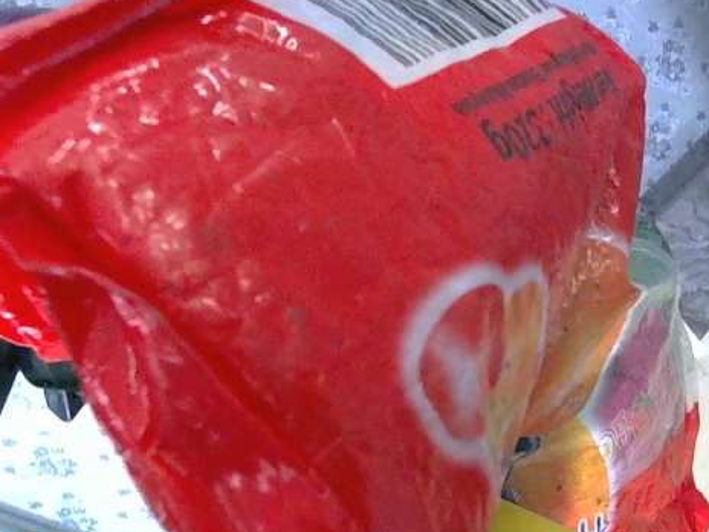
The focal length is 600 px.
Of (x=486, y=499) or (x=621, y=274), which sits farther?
(x=621, y=274)

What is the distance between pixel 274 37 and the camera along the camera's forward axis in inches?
2.65

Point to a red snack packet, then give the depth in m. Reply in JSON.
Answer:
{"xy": [266, 223], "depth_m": 0.056}

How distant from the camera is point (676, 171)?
2.228 feet

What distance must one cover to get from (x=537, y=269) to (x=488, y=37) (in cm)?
3.5

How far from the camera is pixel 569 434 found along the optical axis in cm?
9.6

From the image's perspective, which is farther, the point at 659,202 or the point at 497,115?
the point at 659,202

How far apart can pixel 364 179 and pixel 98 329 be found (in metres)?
0.028

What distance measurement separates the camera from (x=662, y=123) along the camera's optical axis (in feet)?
2.123

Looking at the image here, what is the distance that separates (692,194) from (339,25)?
65.2cm

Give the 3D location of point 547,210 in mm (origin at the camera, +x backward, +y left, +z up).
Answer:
(-74, -24, 7)

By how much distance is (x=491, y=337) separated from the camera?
0.063 m

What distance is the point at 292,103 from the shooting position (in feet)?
0.205

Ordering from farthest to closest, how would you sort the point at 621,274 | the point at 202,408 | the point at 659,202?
the point at 659,202, the point at 621,274, the point at 202,408

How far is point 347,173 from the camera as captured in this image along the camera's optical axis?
2.40 inches

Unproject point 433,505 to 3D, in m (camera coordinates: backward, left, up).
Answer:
(-0.055, -0.007, -0.023)

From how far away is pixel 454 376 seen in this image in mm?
59

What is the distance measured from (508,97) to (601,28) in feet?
1.959
